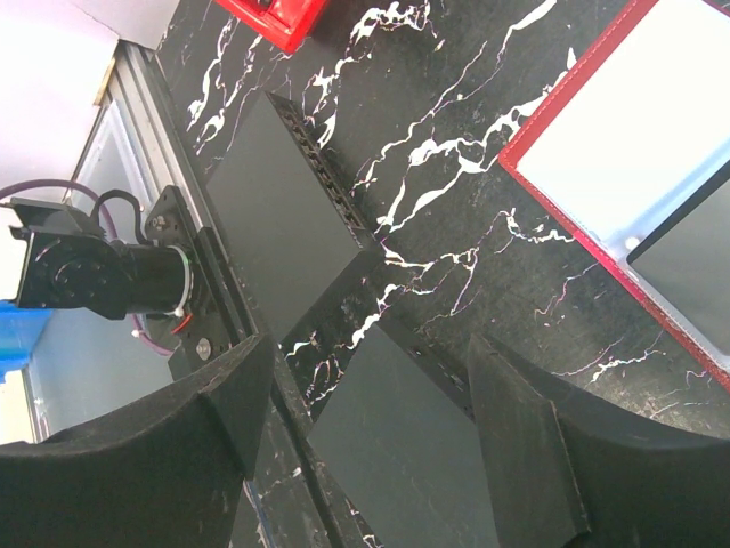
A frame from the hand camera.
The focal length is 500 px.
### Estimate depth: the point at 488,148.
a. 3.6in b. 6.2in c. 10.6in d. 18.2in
c

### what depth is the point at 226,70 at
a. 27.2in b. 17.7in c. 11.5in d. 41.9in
b

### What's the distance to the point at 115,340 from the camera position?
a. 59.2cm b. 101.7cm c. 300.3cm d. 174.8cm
a

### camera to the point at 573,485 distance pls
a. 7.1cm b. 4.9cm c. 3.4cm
a

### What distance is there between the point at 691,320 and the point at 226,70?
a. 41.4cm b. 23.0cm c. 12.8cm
a

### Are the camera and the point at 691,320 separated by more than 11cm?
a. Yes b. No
a

